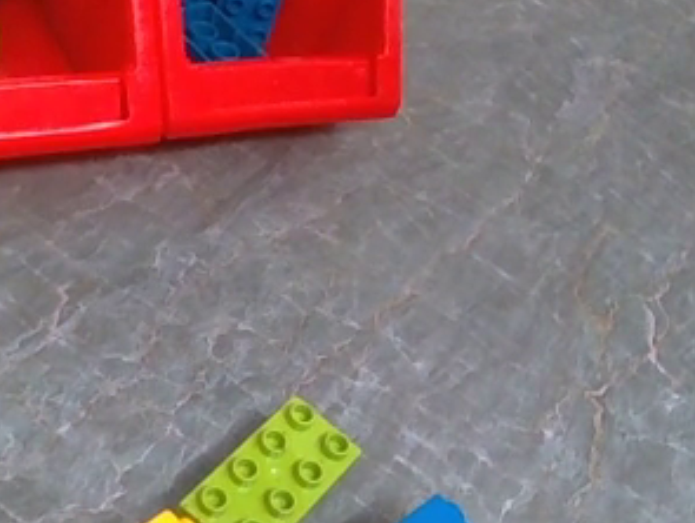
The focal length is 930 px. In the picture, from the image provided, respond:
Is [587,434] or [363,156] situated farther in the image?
[363,156]

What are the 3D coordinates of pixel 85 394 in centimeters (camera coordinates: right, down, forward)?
(-9.3, 4.7, 31.9)

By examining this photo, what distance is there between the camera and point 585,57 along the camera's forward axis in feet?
1.962

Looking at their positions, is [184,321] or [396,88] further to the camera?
[396,88]

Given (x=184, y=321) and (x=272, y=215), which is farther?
(x=272, y=215)

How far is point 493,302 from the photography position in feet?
1.390

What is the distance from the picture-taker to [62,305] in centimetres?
34.2

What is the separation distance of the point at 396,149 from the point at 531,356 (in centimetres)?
12.9

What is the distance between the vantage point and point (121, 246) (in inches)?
14.61

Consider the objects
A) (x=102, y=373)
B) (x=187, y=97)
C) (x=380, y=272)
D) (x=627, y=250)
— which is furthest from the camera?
(x=627, y=250)

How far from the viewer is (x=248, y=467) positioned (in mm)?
300

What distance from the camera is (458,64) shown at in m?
0.544

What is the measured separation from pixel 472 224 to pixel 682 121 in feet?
0.666

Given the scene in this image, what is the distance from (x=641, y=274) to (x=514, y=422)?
13.5 centimetres

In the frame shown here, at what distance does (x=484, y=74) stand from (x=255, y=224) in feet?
0.668

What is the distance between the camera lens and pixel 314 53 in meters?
0.477

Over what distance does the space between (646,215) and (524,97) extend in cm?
9.6

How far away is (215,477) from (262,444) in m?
0.020

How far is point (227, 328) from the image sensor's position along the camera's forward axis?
361mm

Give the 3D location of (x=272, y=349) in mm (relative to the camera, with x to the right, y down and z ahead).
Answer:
(-30, 35, 362)

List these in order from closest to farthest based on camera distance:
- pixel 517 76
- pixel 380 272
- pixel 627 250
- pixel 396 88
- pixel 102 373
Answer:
1. pixel 102 373
2. pixel 380 272
3. pixel 396 88
4. pixel 627 250
5. pixel 517 76

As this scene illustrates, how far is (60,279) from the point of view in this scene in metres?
0.349

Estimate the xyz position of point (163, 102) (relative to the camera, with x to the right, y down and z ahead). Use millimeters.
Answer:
(-74, -63, 377)
